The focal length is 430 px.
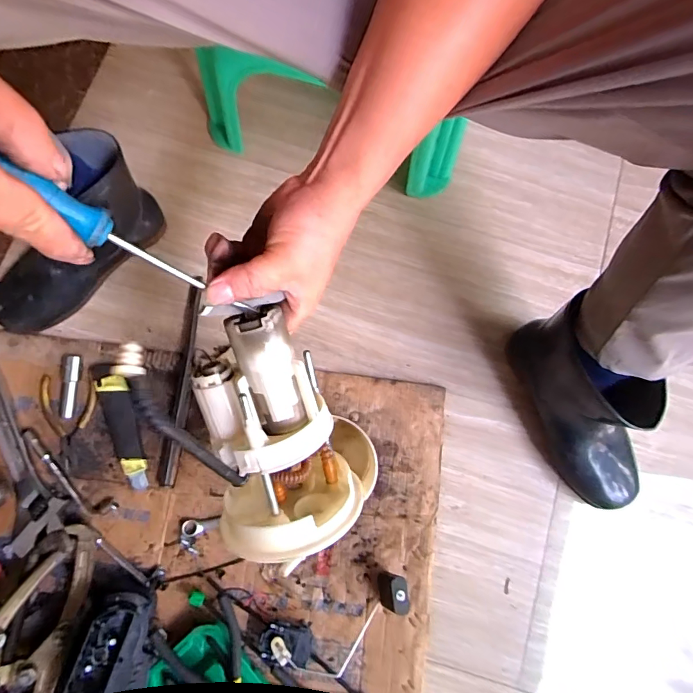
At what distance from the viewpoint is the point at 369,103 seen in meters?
0.27

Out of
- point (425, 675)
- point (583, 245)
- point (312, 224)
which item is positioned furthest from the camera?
point (583, 245)

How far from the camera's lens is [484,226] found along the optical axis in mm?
643

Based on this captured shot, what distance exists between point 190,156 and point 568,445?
64.9cm

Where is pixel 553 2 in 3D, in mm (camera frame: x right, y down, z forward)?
(121, -202, 252)

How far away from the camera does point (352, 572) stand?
539 millimetres

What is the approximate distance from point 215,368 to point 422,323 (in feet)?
1.14

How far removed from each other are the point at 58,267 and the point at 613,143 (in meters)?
0.59

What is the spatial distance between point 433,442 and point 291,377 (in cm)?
31.6

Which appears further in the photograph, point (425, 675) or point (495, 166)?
point (495, 166)

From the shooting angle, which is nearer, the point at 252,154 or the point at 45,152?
the point at 45,152

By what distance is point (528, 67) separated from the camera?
0.856ft

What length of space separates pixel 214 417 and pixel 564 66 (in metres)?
0.32

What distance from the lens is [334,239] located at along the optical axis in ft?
0.95

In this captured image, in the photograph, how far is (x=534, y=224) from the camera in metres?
0.64

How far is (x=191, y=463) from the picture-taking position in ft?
1.78

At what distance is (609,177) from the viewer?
0.63 meters

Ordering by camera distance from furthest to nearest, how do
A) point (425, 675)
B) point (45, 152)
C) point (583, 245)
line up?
point (583, 245) → point (425, 675) → point (45, 152)

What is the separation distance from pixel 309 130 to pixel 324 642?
69.0 centimetres

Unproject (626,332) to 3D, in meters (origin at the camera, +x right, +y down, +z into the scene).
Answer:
(0.238, -0.012, 0.367)

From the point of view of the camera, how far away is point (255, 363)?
0.981 ft

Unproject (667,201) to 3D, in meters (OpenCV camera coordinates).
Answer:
(0.210, -0.095, 0.283)

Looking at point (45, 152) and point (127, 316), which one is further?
point (127, 316)
